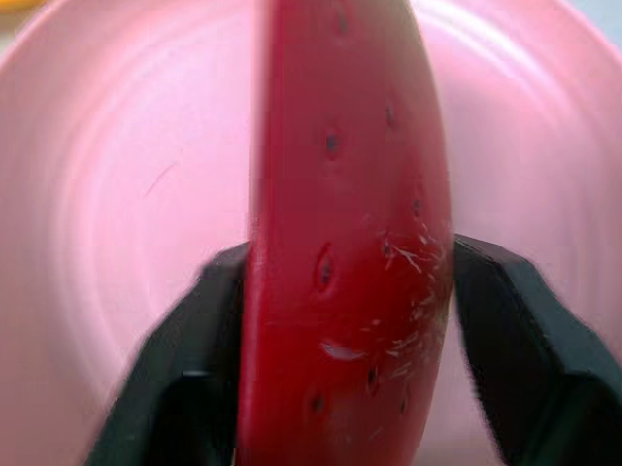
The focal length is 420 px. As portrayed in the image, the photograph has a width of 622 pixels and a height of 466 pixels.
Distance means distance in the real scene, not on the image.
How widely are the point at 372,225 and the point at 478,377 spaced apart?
39 millimetres

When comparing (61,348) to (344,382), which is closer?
(344,382)

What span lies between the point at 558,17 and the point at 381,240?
0.396 feet

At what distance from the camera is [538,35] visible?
0.137 m

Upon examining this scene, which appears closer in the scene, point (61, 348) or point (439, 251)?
point (439, 251)

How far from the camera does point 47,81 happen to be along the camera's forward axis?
0.426 feet

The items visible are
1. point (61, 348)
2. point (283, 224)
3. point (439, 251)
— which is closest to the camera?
point (283, 224)

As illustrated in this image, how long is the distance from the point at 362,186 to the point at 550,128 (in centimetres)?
10.2

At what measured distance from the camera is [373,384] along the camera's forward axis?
0.238 feet

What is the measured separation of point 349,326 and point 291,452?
21 mm

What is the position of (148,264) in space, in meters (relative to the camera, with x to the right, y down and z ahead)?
(-0.050, 0.010, 0.129)

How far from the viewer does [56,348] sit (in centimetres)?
11.9

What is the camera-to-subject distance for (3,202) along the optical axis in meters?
0.124

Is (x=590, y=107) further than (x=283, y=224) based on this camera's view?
Yes

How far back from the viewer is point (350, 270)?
0.068 metres

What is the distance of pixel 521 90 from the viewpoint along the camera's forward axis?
0.460ft

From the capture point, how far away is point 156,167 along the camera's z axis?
135 millimetres

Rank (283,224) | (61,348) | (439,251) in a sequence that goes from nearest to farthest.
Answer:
(283,224) → (439,251) → (61,348)

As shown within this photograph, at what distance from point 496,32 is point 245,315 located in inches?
5.35

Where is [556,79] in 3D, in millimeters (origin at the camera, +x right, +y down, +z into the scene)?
(82, -51, 136)

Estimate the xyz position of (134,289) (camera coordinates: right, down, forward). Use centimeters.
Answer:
(-5.4, 1.7, 12.7)

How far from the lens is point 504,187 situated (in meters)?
0.134

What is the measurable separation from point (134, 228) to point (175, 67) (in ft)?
0.191
